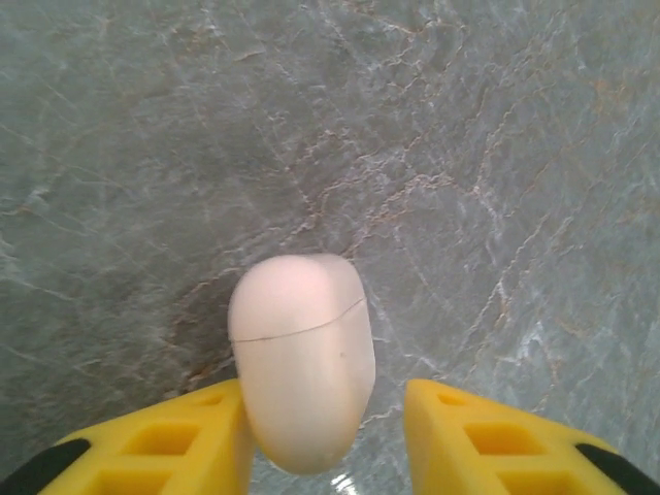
Query: What is the depth value of the closed pale-pink charging case located at (301, 356)? Reply in plain English.
Result: I'd estimate 2.7 in.
Query: What is the depth value of the point at (167, 288)? Reply in plain English.
Result: I'd estimate 4.2 in.
Query: What is the depth value of the point at (374, 434)? Reply in plain English.
Result: I'd estimate 5.3 in.
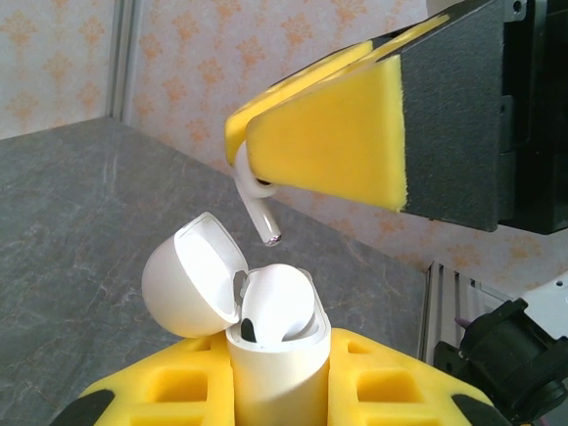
Query: What is the depth value of the open white plastic charging case located at (273, 358)? Reply in plain English.
Result: I'd estimate 2.6 in.
Query: What is the depth value of the point at (426, 90)? Reply in plain English.
Result: I'd estimate 3.4 in.
Query: What is the depth value of the white bent-stem earbud located at (259, 207)? Reply in plain English.
Result: I'd estimate 4.0 in.
